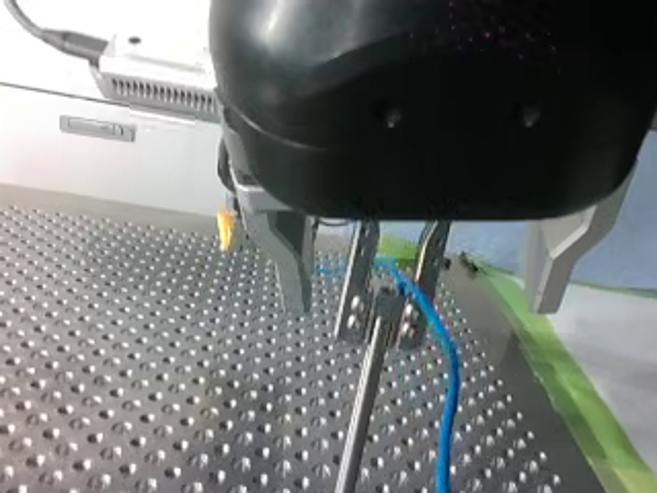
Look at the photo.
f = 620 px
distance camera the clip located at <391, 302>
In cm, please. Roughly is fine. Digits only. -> 21
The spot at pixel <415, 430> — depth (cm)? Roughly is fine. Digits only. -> 36
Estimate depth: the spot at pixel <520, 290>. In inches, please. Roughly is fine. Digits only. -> 25
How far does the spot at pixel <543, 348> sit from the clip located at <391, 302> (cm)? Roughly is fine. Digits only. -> 33
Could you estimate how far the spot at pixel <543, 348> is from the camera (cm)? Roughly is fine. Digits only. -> 50
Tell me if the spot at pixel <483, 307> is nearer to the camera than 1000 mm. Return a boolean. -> True
